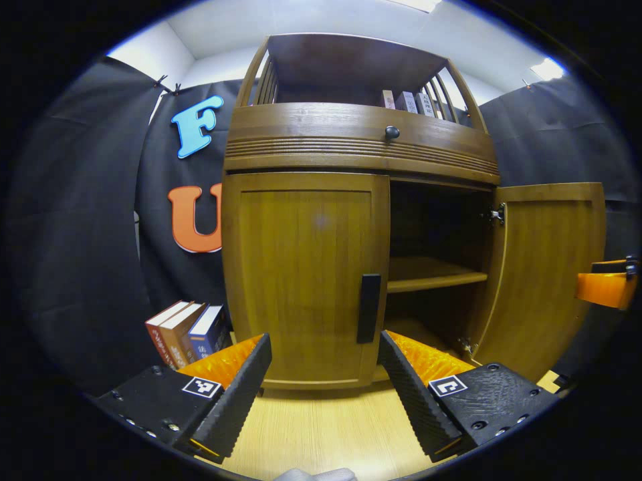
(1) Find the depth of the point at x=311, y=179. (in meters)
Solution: Around 0.308 m.
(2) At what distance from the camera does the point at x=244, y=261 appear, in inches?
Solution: Around 12.6 in.
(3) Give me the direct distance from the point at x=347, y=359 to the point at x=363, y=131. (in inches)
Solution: Around 18.9 in.
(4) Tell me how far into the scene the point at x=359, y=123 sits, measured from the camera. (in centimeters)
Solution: Around 30.6 cm.
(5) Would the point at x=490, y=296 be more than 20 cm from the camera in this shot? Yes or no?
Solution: Yes.
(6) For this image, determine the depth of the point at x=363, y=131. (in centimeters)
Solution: Around 30.6 cm.
